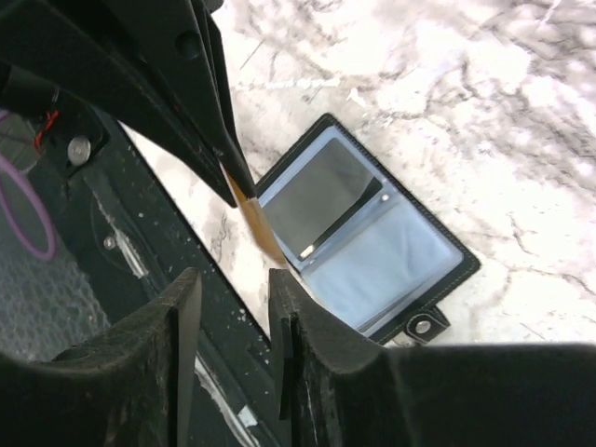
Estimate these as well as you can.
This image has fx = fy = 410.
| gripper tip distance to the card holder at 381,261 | 6.7 inches |
